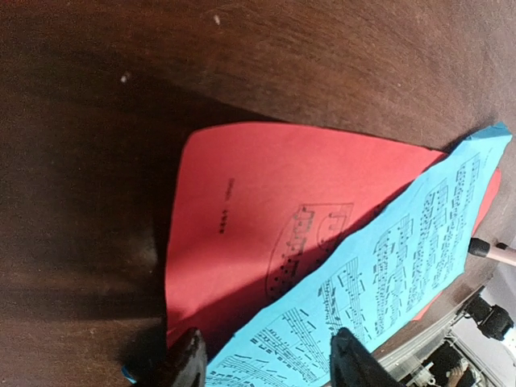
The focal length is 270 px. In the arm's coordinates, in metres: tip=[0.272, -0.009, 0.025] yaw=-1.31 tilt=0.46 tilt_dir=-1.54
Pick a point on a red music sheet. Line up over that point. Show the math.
Red music sheet: at (243, 202)
Where the gripper would land: (246, 303)
Gap right in the image: about 0.001 m
Gap up in the image: about 0.049 m
Image right, in the arm's axes = (cos(yaw), sin(yaw)) = (cos(-1.31), sin(-1.31)) = (0.258, -0.966)
Image up, in the arm's axes = (-sin(yaw), cos(yaw)) = (0.966, 0.258)
Move = gap right * image right + gap up * image up = 0.001 * (0.258, -0.966) + 0.049 * (0.966, 0.258) = (0.048, 0.012) m
New position = tip + move = (0.272, -0.009) + (0.048, 0.012) = (0.320, 0.003) m
Distance to move = sqrt(0.048^2 + 0.012^2) = 0.049 m
Lined up to begin with (within 0.02 m)? 0.049 >= 0.02, so no
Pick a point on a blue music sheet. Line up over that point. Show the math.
Blue music sheet: at (387, 275)
Where the gripper would land: (246, 303)
Gap right in the image: about 0.099 m
Gap up in the image: about -0.032 m, ignoring height (the point only appears above the landing spot because of the viewpoint)
Image right, in the arm's axes = (cos(yaw), sin(yaw)) = (cos(-1.31), sin(-1.31)) = (0.258, -0.966)
Image up, in the arm's axes = (-sin(yaw), cos(yaw)) = (0.966, 0.258)
Move = gap right * image right + gap up * image up = 0.099 * (0.258, -0.966) + (-0.032) * (0.966, 0.258) = (-0.005, -0.104) m
New position = tip + move = (0.272, -0.009) + (-0.005, -0.104) = (0.267, -0.113) m
Distance to move = sqrt((-0.005)^2 + (-0.104)^2) = 0.104 m
Lined up to begin with (within 0.02 m)? 0.104 >= 0.02, so no
